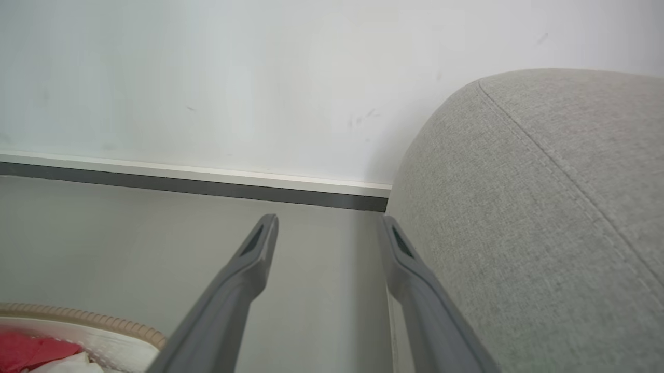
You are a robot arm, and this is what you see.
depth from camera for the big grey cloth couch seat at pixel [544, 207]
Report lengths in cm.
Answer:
12.1cm, roughly.
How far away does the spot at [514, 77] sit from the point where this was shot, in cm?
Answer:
20.5cm or so.
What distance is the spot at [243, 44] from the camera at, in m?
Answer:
About 0.347m.
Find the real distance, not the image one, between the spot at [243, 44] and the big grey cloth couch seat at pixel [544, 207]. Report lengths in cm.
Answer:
39.4cm
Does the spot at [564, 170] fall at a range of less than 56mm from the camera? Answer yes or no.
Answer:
no
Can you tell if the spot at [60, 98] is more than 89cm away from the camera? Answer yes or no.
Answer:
no
